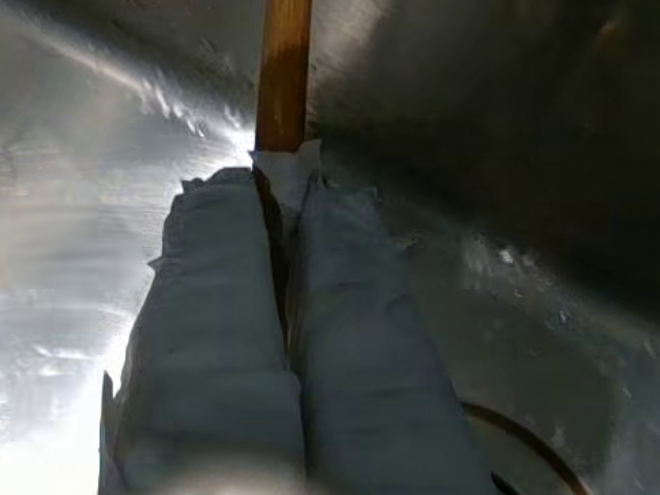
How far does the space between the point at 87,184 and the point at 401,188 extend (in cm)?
9.8

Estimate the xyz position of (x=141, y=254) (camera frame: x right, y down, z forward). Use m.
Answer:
(-0.060, 0.002, 0.270)

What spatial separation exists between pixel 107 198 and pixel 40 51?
5.3 centimetres

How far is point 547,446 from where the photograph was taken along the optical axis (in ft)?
0.91

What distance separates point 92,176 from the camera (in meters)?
0.27

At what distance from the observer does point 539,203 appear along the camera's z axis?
0.914ft

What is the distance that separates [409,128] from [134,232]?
9.0 cm

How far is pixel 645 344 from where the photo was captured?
11.31 inches

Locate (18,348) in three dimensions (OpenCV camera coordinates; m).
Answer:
(-0.096, 0.031, 0.258)

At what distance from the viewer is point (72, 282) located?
26.4cm

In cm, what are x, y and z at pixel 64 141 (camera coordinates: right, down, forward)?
(-8.5, -3.4, 27.0)

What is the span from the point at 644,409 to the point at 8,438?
7.62 inches

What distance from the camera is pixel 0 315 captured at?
10.20 inches

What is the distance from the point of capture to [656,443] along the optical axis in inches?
11.13

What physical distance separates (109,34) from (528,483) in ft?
0.63

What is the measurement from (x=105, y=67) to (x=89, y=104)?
0.01 meters

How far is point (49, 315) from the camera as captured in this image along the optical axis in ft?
0.86

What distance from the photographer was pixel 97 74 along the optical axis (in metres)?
0.28
